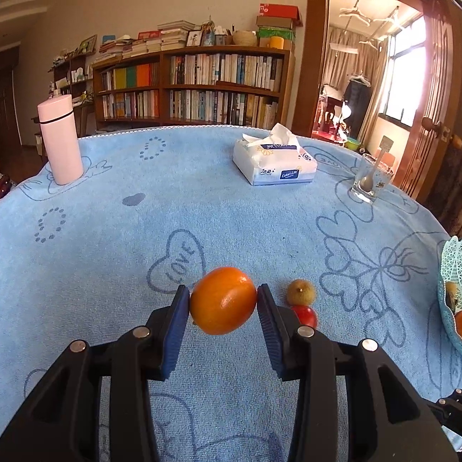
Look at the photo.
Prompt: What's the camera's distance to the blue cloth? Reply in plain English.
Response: The depth is 0.185 m.

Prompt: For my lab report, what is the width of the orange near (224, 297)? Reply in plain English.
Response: 0.039 m, roughly.

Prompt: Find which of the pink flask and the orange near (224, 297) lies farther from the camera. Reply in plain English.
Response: It would be the pink flask.

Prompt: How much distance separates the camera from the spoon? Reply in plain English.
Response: The spoon sits about 0.331 m away.

